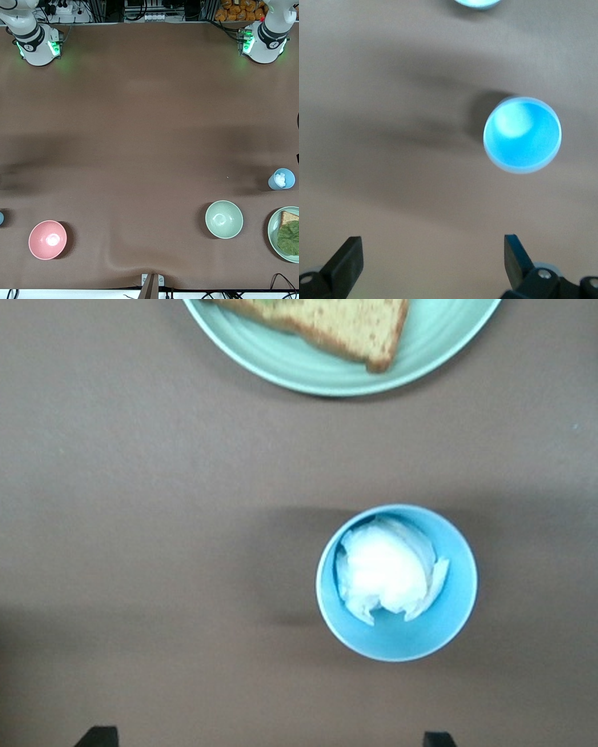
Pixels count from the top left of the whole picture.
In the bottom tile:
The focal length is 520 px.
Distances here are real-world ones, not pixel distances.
- distance from the spot at pixel (416, 456) to the spot at pixel (590, 524)? Round it.
- Somewhere around 12 cm.
- distance from the filled blue cup @ (395, 586) to the spot at pixel (153, 594)? Round it.
- Somewhere around 16 cm.
- distance from the spot at pixel (387, 388) to the spot at pixel (225, 479)? Round it.
- Somewhere around 11 cm.
- distance from the spot at pixel (301, 698) to the spot at pixel (328, 449)? Round it.
- Somewhere around 16 cm.
- What's the depth to the filled blue cup @ (395, 586)? Round it.
- The camera is 28 cm from the filled blue cup @ (395, 586).
- From the camera, how far is the spot at pixel (153, 594)? Round it.
- Estimated at 34 cm.
- What is the distance between the camera and the spot at pixel (387, 388)? Round it.
- 32 cm or so.
